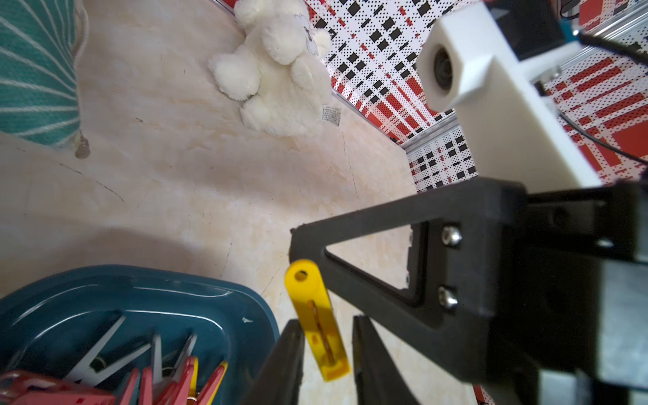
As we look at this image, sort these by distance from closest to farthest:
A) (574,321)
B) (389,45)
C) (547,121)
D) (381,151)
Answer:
1. (574,321)
2. (547,121)
3. (389,45)
4. (381,151)

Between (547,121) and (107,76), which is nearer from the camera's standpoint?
(547,121)

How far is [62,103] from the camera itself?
0.114 metres

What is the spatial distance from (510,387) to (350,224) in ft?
0.208

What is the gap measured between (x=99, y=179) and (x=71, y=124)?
3.90 inches

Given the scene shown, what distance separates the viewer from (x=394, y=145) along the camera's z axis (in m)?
0.743

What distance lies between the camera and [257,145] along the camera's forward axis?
0.329 metres

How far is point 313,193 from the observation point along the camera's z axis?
1.240ft

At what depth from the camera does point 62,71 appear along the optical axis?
0.380ft

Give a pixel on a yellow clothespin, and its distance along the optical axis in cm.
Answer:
[315,315], 8.3 cm

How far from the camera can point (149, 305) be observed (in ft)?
0.588

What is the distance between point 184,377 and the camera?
0.164 metres

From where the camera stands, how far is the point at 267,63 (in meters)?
0.304

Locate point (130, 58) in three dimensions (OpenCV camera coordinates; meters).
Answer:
(-0.211, -0.142, 0.243)

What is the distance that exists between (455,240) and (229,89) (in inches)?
11.78

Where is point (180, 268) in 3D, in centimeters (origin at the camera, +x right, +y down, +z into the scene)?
(-13.6, 5.9, 21.0)

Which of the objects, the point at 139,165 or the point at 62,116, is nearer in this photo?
the point at 62,116

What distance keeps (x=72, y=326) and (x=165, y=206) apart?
10.1cm
